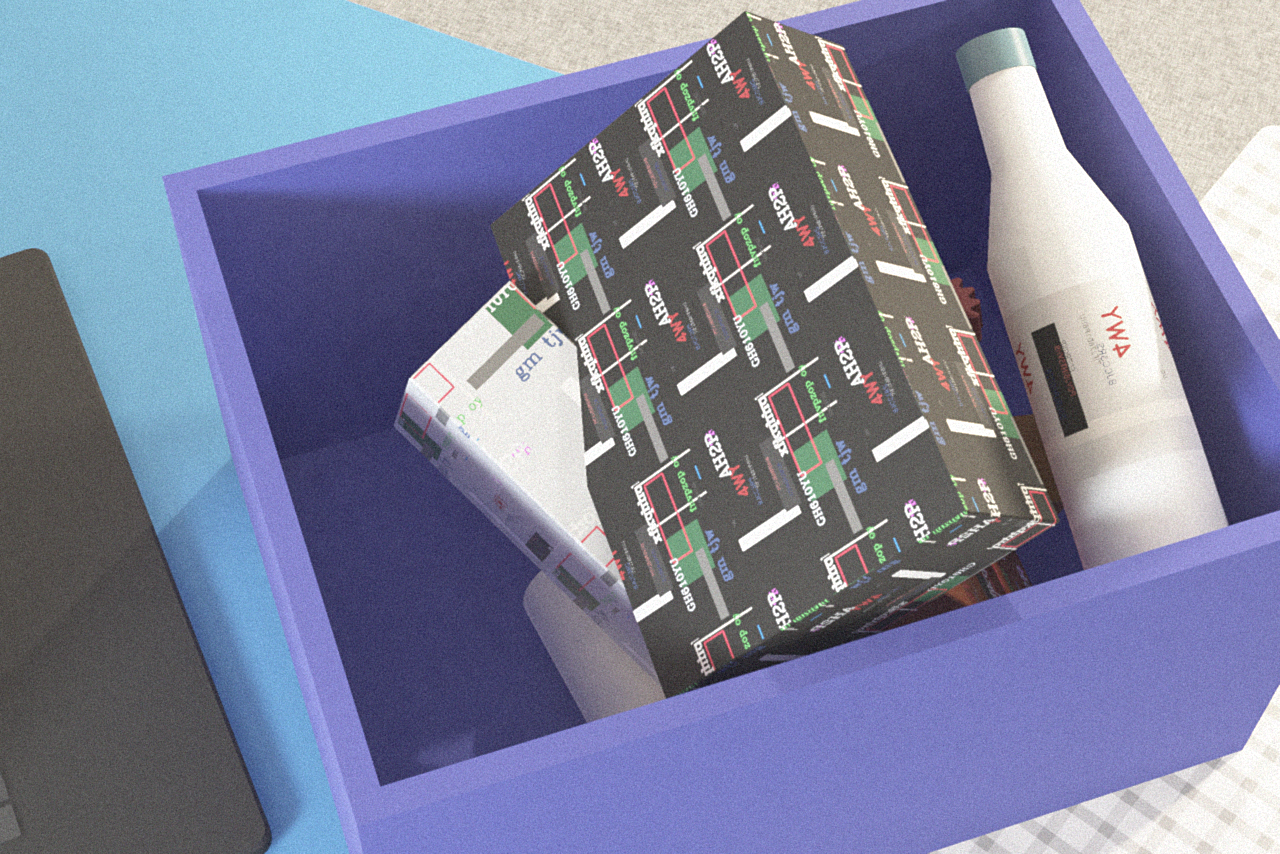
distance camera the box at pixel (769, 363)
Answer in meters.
about 0.863 meters

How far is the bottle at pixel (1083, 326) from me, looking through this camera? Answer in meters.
about 0.932 meters

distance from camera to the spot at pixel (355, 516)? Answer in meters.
about 1.124 meters

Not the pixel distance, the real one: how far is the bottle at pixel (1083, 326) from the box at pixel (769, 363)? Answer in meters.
about 0.147 meters

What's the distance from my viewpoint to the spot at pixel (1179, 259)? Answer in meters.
about 0.966 meters

